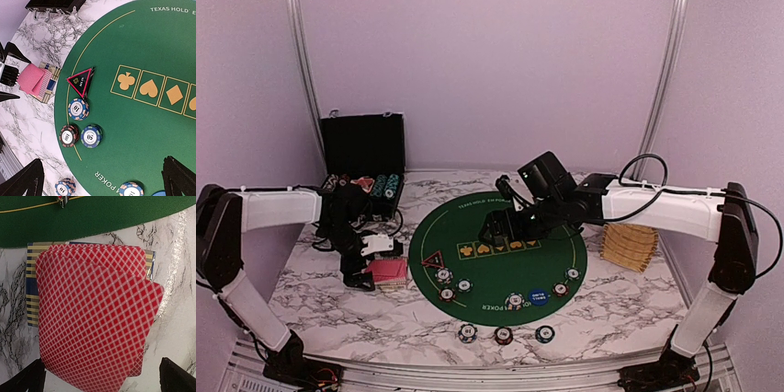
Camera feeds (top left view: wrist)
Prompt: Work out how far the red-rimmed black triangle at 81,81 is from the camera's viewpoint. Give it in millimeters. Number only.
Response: 278

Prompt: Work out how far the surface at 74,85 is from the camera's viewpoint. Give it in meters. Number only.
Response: 0.28

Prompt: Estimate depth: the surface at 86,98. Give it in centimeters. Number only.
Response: 28

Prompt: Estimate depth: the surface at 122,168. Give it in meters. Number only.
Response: 0.22

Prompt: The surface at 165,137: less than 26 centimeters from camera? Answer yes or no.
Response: Yes

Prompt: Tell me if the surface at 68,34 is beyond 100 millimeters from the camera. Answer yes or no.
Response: Yes

